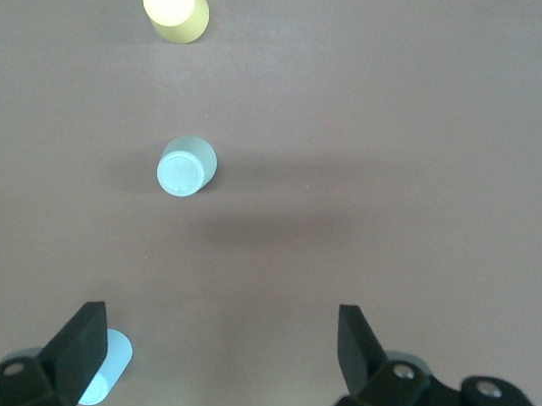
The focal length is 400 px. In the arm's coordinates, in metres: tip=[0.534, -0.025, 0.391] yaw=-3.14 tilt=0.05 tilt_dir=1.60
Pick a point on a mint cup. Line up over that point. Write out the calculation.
Mint cup: pixel (187, 167)
Going straight down, the gripper lands at: (241, 166)
Gap right in the image ≈ -0.062 m
Gap up in the image ≈ 0.013 m
Image right, in the arm's axes = (cos(yaw), sin(yaw)) = (cos(-3.14), sin(-3.14)) = (-1.000, -0.002)
Image up, in the arm's axes = (-sin(yaw), cos(yaw)) = (0.002, -1.000)
Move = gap right × image right + gap up × image up = -0.062 × (-1.000, -0.002) + 0.013 × (0.002, -1.000) = (0.062, -0.013) m
Target = tip + move = (0.534, -0.025) + (0.062, -0.013) = (0.596, -0.038) m
Length of the move = √(0.062² + (-0.013)²) = 0.063 m
Lined up before moving (within 0.02 m)? 0.063 ≥ 0.02, so no
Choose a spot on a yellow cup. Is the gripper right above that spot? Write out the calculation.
Yellow cup: pixel (175, 5)
Going straight down, the gripper lands at: (241, 166)
Gap right in the image ≈ -0.068 m
Gap up in the image ≈ 0.194 m
Image right, in the arm's axes = (cos(yaw), sin(yaw)) = (cos(-3.14), sin(-3.14)) = (-1.000, -0.002)
Image up, in the arm's axes = (-sin(yaw), cos(yaw)) = (0.002, -1.000)
Move = gap right × image right + gap up × image up = -0.068 × (-1.000, -0.002) + 0.194 × (0.002, -1.000) = (0.068, -0.194) m
Target = tip + move = (0.534, -0.025) + (0.068, -0.194) = (0.602, -0.219) m
Length of the move = √(0.068² + (-0.194)²) = 0.206 m
Lined up (within 0.02 m)? 0.206 ≥ 0.02, so no
